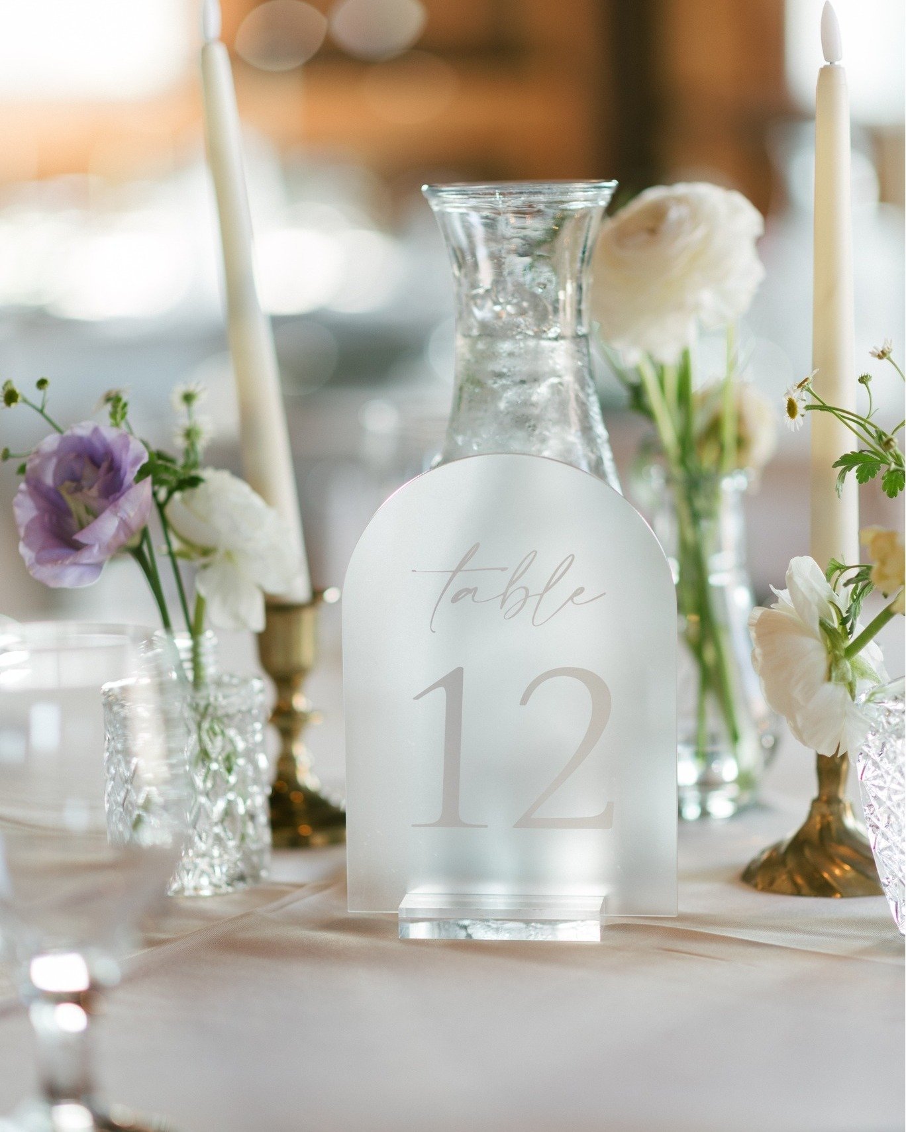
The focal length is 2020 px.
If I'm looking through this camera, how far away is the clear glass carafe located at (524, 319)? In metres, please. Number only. 0.755
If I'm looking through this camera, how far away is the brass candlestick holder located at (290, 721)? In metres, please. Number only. 0.887
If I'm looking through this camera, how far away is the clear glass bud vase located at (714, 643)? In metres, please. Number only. 0.903
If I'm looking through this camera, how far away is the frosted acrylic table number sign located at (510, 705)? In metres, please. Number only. 0.733
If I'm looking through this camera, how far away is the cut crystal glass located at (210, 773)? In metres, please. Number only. 0.794
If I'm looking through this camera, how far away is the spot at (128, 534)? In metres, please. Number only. 0.769
